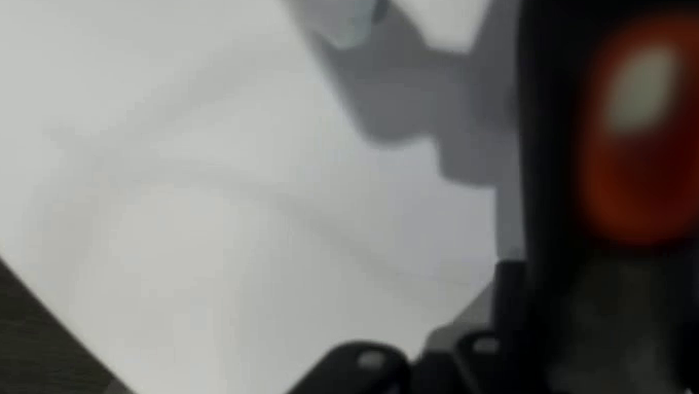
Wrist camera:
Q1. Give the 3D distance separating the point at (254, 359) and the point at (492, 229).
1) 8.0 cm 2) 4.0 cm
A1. 1

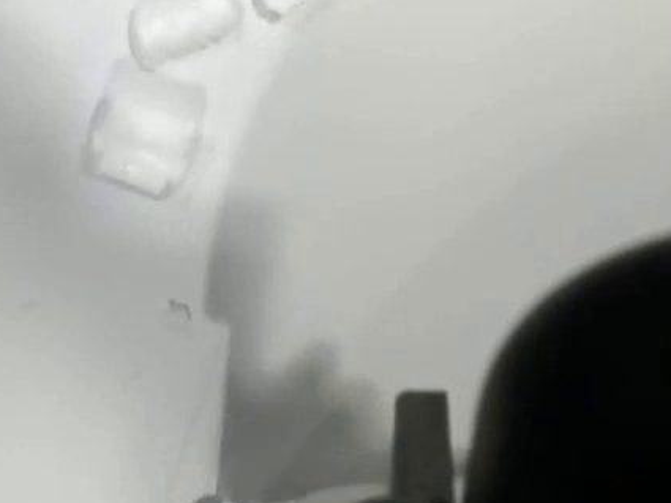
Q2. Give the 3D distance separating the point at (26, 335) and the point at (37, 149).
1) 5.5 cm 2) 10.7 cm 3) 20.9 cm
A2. 1

